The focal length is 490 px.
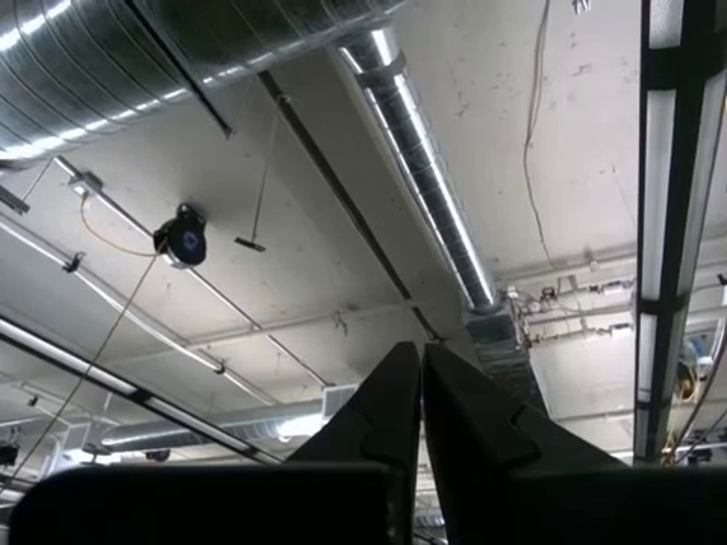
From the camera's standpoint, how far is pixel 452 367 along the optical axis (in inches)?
3.53

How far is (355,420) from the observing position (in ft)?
0.23

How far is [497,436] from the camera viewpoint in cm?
6.4

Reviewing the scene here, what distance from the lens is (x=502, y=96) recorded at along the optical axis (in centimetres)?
180.1

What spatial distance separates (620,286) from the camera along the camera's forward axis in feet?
8.19

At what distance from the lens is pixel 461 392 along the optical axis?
79 mm

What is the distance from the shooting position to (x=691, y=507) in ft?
0.11

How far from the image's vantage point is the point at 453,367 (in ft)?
0.29
